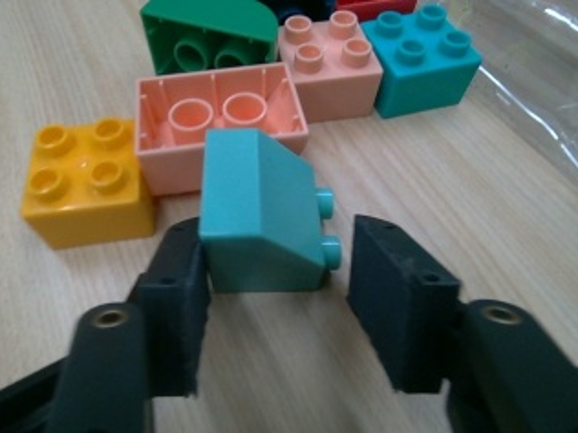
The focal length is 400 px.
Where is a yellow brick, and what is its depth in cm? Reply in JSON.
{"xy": [86, 205], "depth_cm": 10.6}
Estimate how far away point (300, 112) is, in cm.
11.3
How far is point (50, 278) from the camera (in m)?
0.116
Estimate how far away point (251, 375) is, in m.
0.101
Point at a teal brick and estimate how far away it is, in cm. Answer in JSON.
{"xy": [269, 251], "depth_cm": 8.7}
